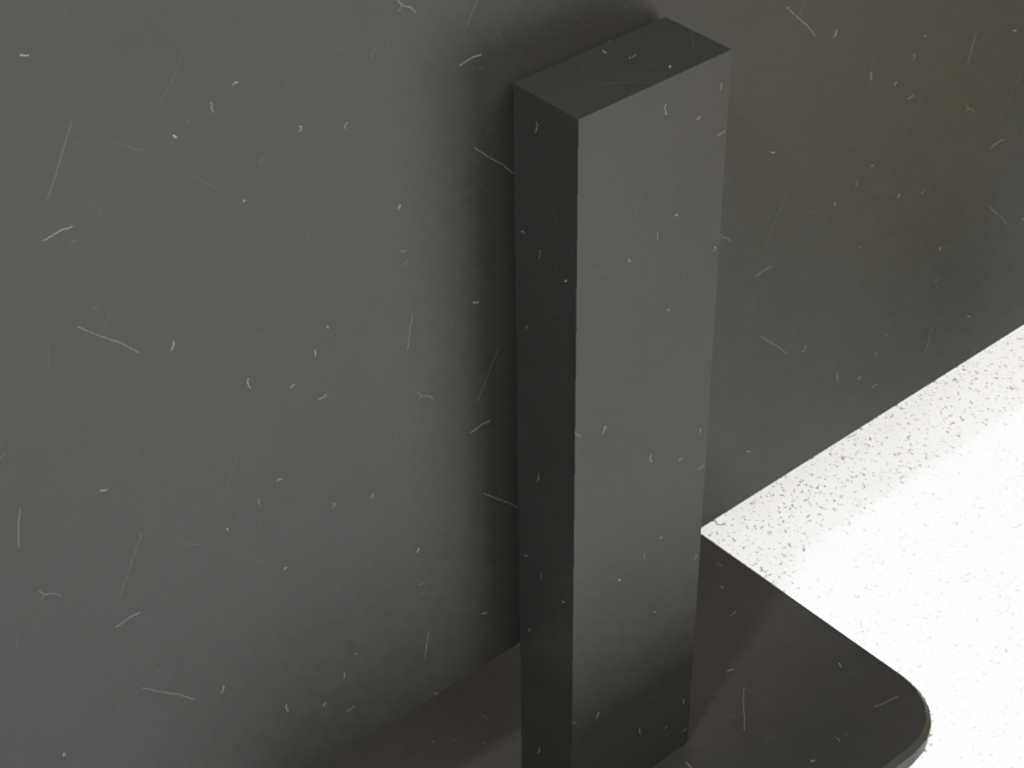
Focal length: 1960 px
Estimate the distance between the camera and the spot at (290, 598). Around 21.5 inches
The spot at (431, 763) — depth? Around 26.7 inches
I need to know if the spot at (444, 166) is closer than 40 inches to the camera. Yep
